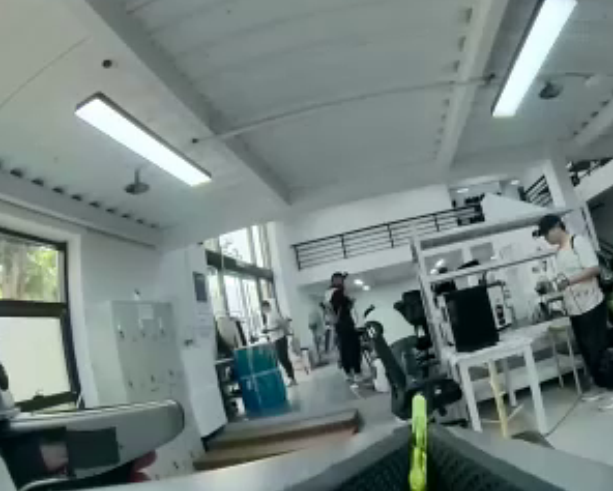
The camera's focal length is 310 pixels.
For this image, determine the depth of pixel 597,143.
Answer:
About 2.77 m from the camera.
Along the viewing direction, how far away is pixel 450,388?
Answer:
About 2.01 m from the camera.
Hey, which is nearer the camera, pixel 239,282 or pixel 218,189?
Answer:
Pixel 218,189, it seems.
I'm wondering how far pixel 239,282 is from pixel 564,199.
Answer:
Estimated: 5.35 m.
